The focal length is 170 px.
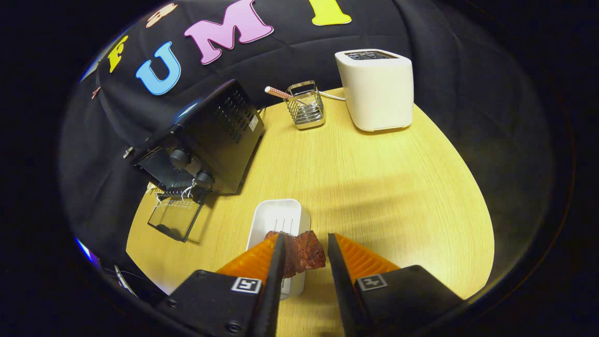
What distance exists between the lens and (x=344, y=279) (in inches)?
2.84

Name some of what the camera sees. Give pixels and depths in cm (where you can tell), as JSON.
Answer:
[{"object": "white toaster", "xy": [378, 89], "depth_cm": 23.0}, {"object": "small wire holder", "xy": [306, 105]}, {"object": "striped stick", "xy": [277, 93], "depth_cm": 32.0}, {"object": "toaster oven", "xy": [202, 140], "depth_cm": 24.7}, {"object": "white tray", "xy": [277, 218], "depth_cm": 23.9}, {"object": "food", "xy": [303, 252]}]

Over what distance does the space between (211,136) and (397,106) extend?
1.112ft

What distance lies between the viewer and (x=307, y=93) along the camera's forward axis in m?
0.347

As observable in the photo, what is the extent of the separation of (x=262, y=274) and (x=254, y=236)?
13.8cm

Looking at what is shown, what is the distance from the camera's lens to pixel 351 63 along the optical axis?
0.697 ft

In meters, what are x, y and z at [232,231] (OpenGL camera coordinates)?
(-0.122, -0.130, -0.270)

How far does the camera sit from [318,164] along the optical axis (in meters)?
0.310

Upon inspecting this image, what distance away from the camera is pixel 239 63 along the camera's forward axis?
0.550 metres

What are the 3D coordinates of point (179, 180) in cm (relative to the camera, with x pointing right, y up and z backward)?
(-36.8, -4.2, -42.1)

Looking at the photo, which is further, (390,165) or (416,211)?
(390,165)

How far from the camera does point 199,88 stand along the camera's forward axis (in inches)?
24.41

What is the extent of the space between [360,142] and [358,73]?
0.496 feet

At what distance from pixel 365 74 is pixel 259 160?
0.300 m

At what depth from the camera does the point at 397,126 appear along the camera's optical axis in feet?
0.931

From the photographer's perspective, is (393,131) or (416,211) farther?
(393,131)

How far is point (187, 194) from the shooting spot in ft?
1.005

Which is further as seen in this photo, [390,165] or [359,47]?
[359,47]
